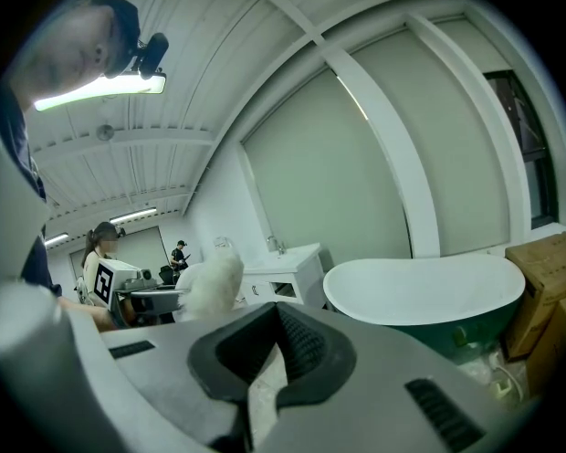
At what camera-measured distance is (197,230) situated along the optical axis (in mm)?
3471

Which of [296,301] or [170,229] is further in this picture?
[170,229]

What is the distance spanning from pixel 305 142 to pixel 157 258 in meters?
4.970

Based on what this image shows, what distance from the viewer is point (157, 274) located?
3225 millimetres

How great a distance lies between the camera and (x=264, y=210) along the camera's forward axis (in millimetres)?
1841

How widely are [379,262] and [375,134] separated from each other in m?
1.006

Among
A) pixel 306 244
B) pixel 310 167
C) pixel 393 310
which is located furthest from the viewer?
pixel 306 244

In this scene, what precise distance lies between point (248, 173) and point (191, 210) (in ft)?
8.971

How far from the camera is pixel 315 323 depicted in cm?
7.0

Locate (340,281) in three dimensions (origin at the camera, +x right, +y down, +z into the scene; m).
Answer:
(0.392, 0.376, 0.873)

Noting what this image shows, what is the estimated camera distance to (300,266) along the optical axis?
995 millimetres

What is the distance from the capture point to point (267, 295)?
4.069 ft

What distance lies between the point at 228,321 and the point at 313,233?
1.454 meters

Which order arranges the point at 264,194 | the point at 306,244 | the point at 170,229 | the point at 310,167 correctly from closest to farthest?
the point at 310,167 < the point at 306,244 < the point at 264,194 < the point at 170,229

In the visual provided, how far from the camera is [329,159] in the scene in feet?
3.909

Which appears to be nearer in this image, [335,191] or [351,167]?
[351,167]

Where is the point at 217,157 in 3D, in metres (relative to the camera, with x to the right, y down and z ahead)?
(-1.087, -1.166, 2.069)

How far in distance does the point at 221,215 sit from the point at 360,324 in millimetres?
2588

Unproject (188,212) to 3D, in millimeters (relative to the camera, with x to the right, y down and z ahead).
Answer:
(-2859, -449, 3706)

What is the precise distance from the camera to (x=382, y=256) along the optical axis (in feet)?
3.541

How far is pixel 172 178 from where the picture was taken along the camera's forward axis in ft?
7.664

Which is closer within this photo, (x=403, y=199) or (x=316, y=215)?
(x=403, y=199)

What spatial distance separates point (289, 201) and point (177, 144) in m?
1.929
